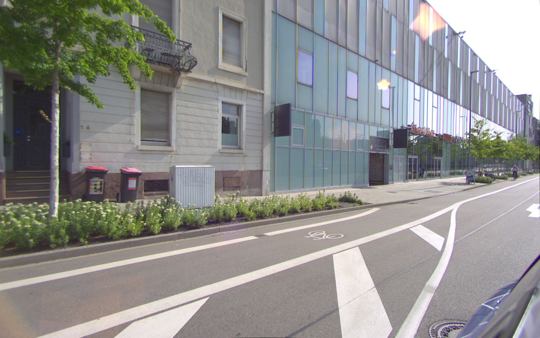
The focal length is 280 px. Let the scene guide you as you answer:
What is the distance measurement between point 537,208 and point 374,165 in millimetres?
13940

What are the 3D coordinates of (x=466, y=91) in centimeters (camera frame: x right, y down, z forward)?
(2679, -949, 3741)

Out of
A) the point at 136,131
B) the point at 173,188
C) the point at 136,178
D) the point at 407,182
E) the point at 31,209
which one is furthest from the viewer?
the point at 407,182

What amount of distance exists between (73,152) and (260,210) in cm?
601

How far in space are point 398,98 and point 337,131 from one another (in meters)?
9.44

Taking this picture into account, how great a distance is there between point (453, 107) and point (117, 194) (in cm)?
3782

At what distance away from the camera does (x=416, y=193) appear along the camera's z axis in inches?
647

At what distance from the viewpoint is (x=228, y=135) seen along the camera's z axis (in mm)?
12700

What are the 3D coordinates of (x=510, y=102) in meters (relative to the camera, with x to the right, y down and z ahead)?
(52.21, -13.00, 59.61)

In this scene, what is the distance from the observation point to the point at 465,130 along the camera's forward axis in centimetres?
3732

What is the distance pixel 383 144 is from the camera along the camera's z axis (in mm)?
22195

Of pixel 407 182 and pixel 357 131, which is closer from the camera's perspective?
pixel 357 131

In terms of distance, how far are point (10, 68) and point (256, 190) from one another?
10044mm

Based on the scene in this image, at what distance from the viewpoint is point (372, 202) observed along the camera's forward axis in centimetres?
1203

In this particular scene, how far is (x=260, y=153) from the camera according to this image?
13.6 meters

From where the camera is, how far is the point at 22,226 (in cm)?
466

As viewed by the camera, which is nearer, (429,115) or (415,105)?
(415,105)

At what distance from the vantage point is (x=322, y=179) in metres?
17.2

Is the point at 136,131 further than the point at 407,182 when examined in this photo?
No

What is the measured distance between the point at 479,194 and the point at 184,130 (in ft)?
55.9

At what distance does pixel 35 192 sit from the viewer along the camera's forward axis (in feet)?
26.8

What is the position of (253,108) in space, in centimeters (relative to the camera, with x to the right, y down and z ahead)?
(-63, -263, 1323)

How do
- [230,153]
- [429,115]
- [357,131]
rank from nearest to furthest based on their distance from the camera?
[230,153]
[357,131]
[429,115]
